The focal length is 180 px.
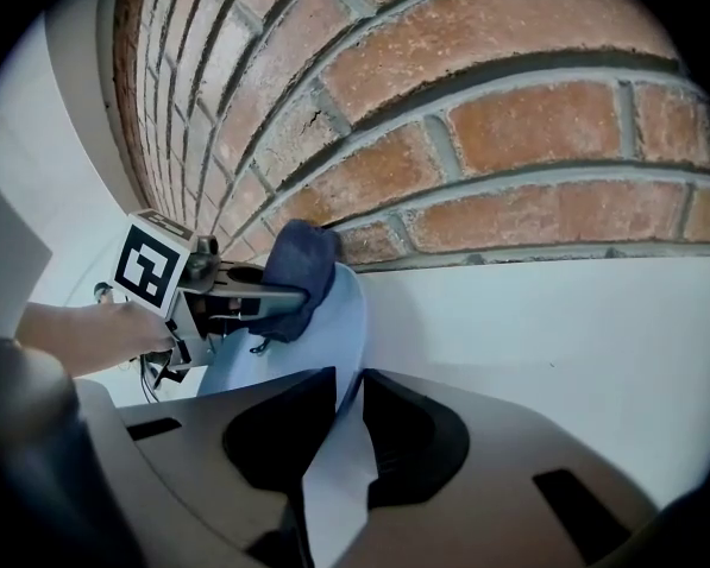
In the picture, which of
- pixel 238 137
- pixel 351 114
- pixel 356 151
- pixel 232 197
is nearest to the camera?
pixel 351 114

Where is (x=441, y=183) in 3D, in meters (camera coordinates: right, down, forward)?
(0.060, -0.069, 0.107)

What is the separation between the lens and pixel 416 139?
9.2 centimetres

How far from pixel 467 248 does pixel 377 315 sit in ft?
0.34

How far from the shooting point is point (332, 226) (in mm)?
189

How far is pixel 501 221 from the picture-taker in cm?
10.4

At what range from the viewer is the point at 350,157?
0.397 ft

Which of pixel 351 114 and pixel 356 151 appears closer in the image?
pixel 351 114

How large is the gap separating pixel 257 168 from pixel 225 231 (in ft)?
0.83

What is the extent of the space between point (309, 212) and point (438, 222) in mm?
132

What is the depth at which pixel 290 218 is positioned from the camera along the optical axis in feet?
0.68

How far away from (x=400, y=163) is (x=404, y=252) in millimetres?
83

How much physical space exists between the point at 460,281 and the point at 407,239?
60 millimetres

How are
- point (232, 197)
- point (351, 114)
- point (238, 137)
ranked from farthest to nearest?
point (232, 197), point (238, 137), point (351, 114)

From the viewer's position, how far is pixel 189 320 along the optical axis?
0.399ft

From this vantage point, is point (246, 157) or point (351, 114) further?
point (246, 157)

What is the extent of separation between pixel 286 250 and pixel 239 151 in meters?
0.13

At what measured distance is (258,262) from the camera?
37.3cm

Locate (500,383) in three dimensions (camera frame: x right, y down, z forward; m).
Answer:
(0.089, 0.061, 0.085)

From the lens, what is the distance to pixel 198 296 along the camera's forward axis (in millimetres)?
124

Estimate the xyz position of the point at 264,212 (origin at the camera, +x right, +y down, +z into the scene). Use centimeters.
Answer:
(-12.5, -10.0, 22.2)

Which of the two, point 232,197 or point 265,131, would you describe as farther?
point 232,197

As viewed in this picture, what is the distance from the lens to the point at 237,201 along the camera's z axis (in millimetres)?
230
